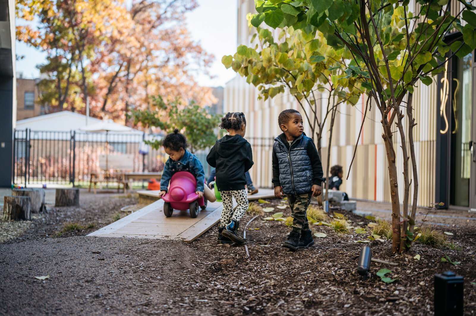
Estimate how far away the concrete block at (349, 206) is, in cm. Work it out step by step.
Edges: (340, 205), (356, 205)
Actual span ~ 29.6 cm
Span in the image = 356 - 340 = 16 px
Focal length ~ 410 px
Depth = focal length * actual span / span in the image = 410 * 29.6 / 16 = 758.5 cm
